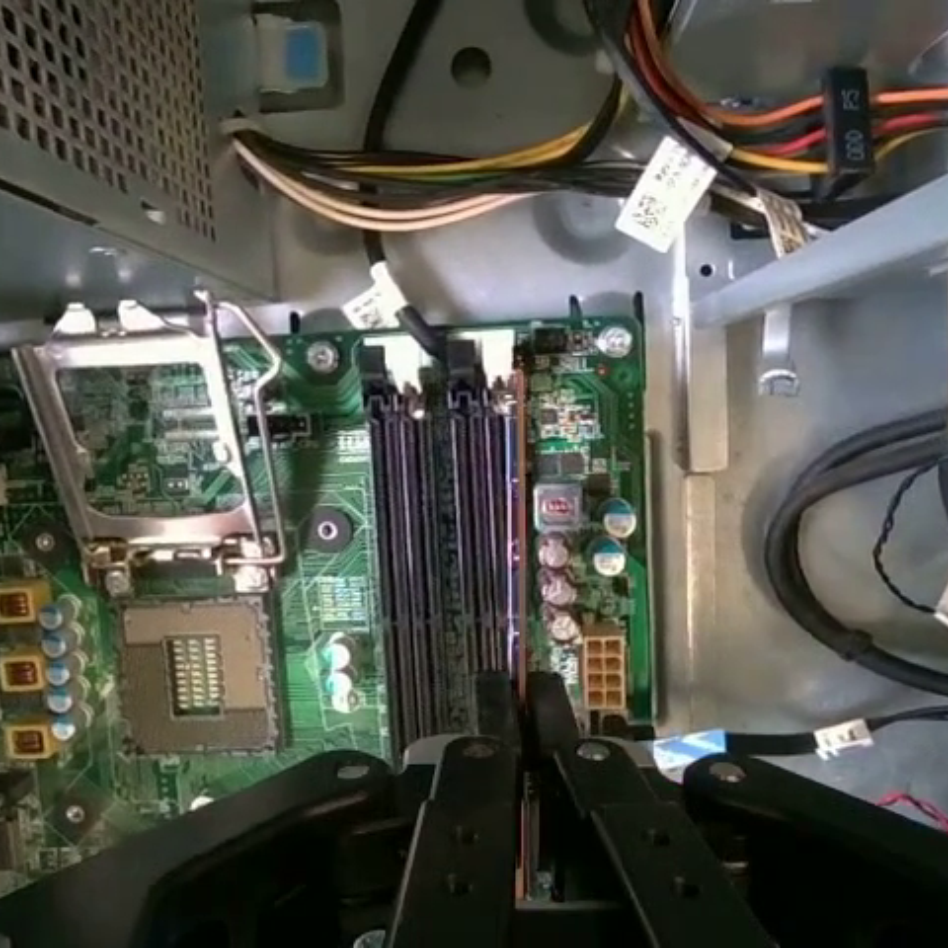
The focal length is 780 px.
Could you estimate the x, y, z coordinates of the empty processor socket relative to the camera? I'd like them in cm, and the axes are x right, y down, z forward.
-7.0, 5.0, 20.3
